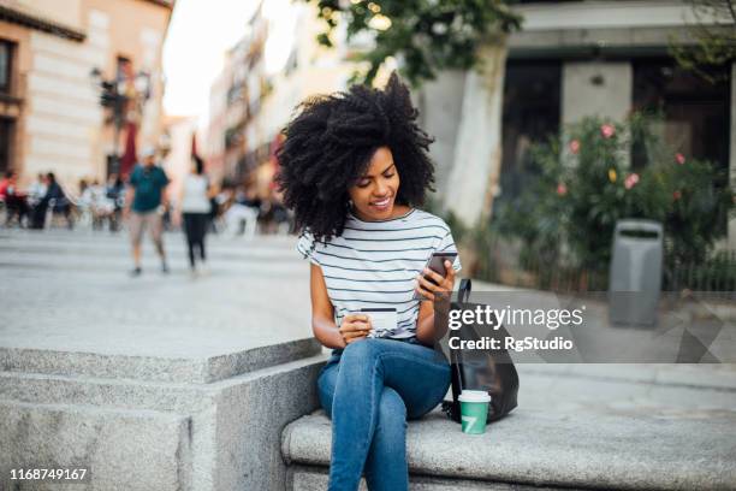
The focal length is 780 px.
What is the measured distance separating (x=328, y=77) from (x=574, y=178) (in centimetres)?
3795

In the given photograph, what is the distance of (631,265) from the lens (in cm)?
806

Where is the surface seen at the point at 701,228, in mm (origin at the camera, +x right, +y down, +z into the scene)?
(3861, -202, 8977)

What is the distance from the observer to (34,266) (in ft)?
18.1

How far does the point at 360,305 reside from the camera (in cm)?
312

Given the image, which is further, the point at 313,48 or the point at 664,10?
the point at 313,48

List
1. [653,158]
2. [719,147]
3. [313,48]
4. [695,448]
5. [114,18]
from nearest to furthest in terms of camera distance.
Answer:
1. [695,448]
2. [114,18]
3. [653,158]
4. [719,147]
5. [313,48]

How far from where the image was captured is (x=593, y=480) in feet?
8.42

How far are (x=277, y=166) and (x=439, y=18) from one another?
26.2ft

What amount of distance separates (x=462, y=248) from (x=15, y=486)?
8850 millimetres

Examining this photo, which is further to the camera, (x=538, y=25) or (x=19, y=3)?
(x=538, y=25)

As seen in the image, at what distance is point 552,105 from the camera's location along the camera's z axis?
14.9 m

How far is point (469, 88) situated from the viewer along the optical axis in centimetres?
1241

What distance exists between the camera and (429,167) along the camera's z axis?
133 inches

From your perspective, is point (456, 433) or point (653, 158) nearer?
point (456, 433)

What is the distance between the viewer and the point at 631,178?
30.8 feet

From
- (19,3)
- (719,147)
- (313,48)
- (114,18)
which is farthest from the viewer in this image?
(313,48)

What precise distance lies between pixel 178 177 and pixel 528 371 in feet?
131

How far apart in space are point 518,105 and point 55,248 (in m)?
9.92

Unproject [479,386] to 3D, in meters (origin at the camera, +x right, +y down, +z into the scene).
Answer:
(0.42, 0.53, 2.93)

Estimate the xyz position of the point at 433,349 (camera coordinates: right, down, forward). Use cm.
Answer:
(26, 41, 309)

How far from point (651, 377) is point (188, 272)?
25.0 feet

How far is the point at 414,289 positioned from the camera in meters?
3.07
